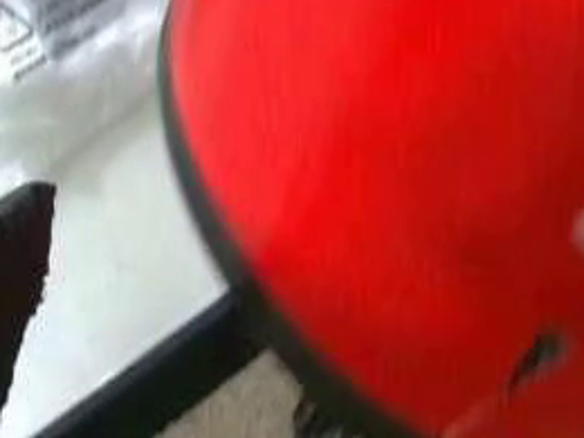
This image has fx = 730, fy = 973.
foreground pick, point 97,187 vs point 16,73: point 16,73
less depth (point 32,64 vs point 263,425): point 32,64
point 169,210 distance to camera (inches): 17.9
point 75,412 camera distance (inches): 18.3
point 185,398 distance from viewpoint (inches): 20.1
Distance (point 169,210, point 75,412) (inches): 4.5
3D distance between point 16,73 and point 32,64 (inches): 0.3
